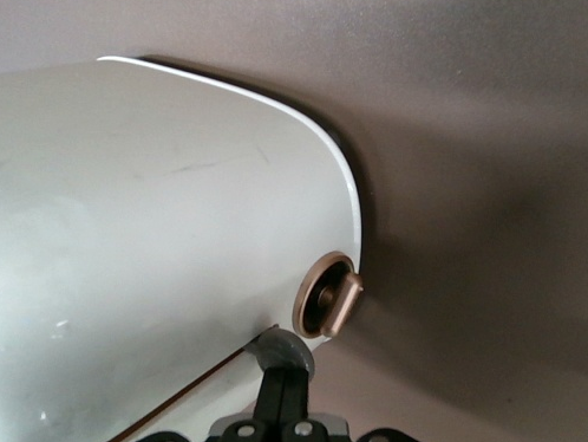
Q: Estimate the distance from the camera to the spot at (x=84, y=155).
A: 14.8 centimeters
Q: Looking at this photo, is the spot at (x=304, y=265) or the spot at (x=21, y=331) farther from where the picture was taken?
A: The spot at (x=304, y=265)
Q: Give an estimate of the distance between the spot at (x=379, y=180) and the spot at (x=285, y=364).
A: 9.7 centimeters
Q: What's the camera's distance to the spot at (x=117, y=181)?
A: 14.1 centimeters
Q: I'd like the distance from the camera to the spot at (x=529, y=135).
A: 15.9 centimeters
